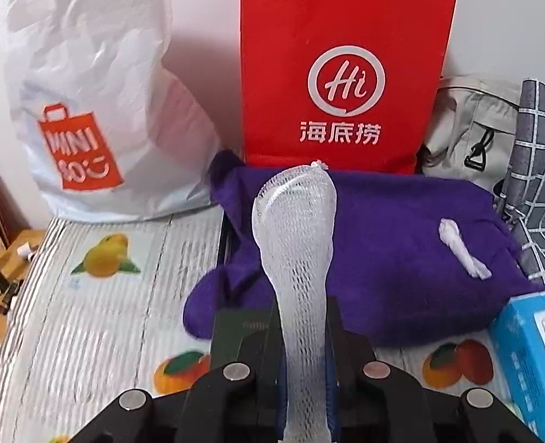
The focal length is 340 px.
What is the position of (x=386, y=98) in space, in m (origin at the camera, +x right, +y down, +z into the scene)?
(0.127, -0.139, 0.345)

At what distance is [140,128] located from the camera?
27.7 cm

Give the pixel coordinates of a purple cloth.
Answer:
(396,257)

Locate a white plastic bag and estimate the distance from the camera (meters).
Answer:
(91,88), 0.242 meters

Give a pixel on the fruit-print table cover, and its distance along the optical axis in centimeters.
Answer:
(102, 333), 29.2 centimeters

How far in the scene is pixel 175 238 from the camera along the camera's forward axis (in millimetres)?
377

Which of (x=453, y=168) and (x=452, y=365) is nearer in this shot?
(x=452, y=365)

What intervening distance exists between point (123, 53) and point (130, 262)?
0.720 ft

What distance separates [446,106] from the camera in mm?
389

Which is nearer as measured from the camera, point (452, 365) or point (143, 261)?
point (452, 365)

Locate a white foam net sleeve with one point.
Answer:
(295, 224)

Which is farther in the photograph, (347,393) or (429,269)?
(429,269)

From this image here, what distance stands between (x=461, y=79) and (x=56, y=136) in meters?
0.472

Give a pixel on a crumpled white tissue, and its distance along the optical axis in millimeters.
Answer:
[464, 251], 337 millimeters

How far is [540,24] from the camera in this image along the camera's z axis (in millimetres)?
347

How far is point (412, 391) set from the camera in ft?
0.211

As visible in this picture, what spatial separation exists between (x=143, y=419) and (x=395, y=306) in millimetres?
299

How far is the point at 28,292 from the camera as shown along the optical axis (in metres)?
0.315

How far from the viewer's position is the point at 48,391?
240mm

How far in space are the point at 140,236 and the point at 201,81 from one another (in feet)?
0.753

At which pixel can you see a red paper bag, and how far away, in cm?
(341, 71), 32.4 cm

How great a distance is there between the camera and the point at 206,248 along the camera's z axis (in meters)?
0.372

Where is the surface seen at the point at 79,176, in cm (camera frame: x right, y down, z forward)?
(-20.2, -4.6, 30.7)
